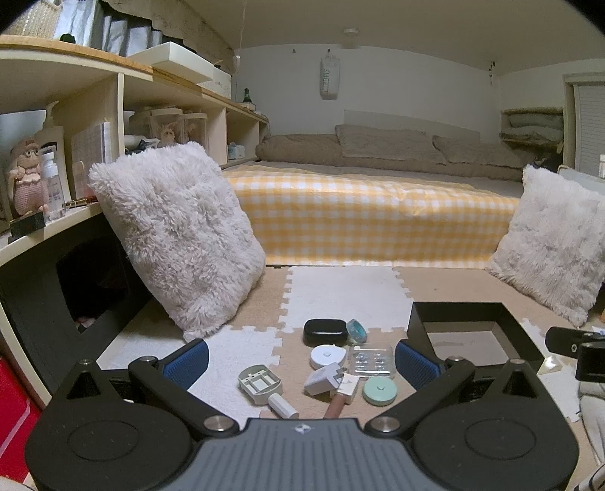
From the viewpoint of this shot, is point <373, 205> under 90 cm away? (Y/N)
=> Y
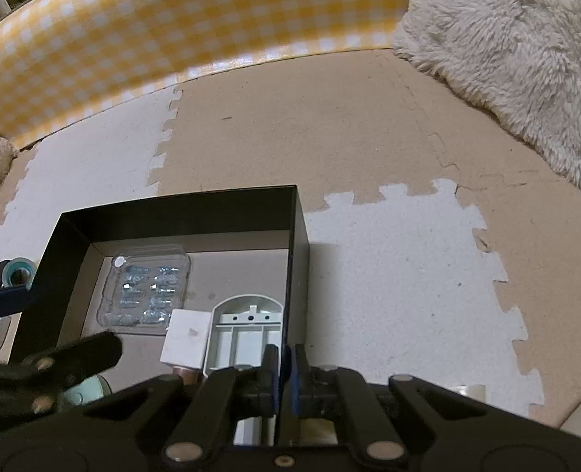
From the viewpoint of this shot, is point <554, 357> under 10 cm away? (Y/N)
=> N
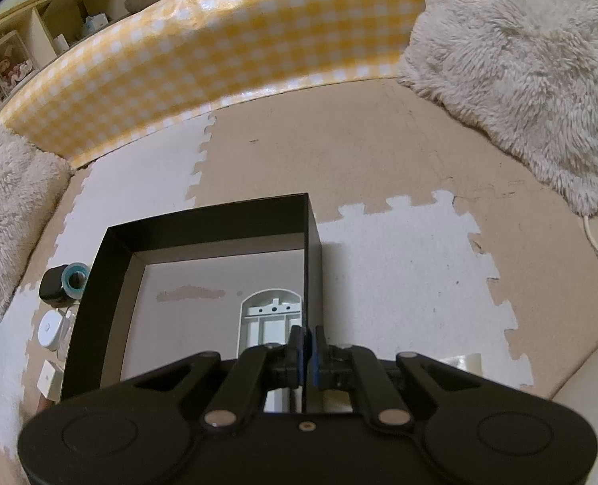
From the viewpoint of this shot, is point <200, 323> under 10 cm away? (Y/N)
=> N
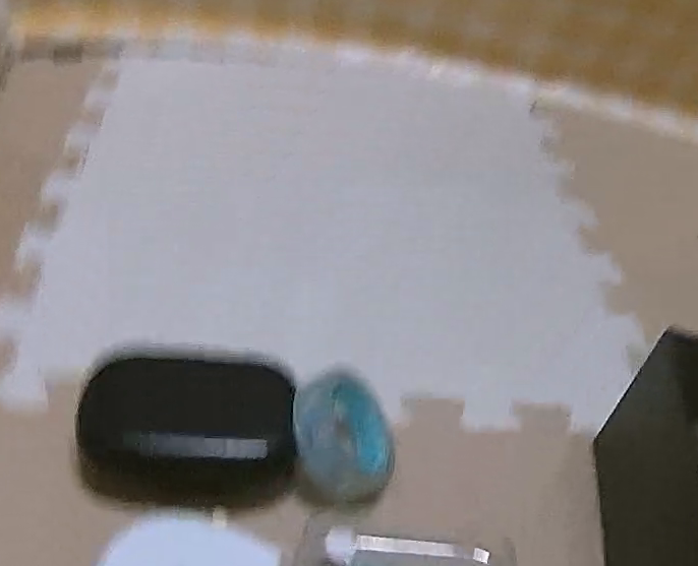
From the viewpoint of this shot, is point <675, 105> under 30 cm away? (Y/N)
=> N
